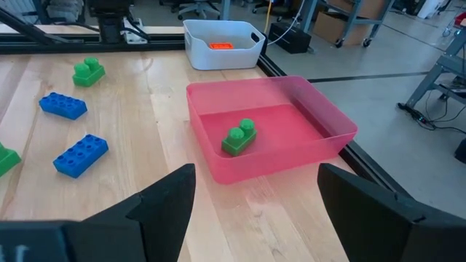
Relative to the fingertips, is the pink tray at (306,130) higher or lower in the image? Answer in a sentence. In the image, the pink tray at (306,130) appears higher than the fingertips.
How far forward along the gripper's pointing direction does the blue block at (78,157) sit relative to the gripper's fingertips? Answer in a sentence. Looking down the gripper's axis, the fingertips are behind the blue block at (78,157) by 18.3 centimetres.
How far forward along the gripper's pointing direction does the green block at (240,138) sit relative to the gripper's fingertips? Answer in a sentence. Looking down the gripper's axis, the fingertips are behind the green block at (240,138) by 24.4 centimetres.
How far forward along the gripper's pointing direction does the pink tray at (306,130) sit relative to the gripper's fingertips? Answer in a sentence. Looking down the gripper's axis, the fingertips are behind the pink tray by 33.2 centimetres.
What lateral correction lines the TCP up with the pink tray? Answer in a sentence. The TCP must translate sideways to align with the pink tray, by 13.0 centimetres right.
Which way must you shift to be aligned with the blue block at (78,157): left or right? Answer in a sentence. In the photo, the blue block at (78,157) is found to the left of the gripper.
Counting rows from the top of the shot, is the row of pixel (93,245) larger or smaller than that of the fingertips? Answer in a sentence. The row number is larger for pixel (93,245).
